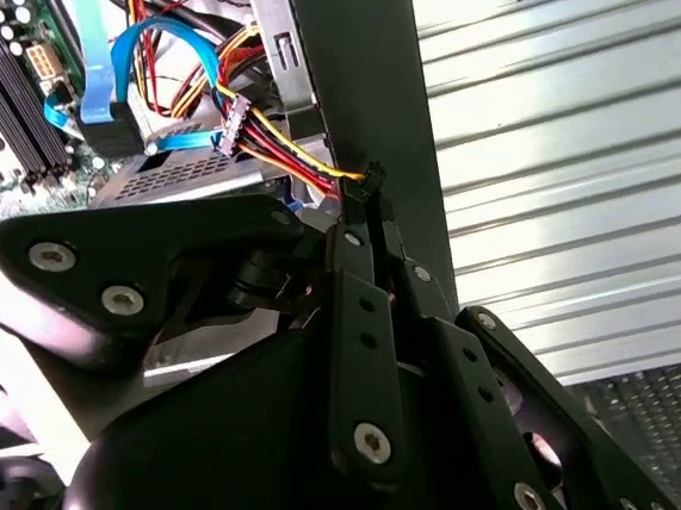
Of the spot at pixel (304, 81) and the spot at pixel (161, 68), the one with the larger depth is the spot at pixel (161, 68).
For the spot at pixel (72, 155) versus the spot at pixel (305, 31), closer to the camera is the spot at pixel (305, 31).
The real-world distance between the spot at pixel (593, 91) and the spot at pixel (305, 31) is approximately 27.0 cm.
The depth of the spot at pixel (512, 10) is 30.2 cm.
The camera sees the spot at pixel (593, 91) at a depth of 33.3 cm.
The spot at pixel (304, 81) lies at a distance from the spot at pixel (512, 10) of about 21.4 cm.
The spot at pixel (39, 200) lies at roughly 33.5 cm from the camera.
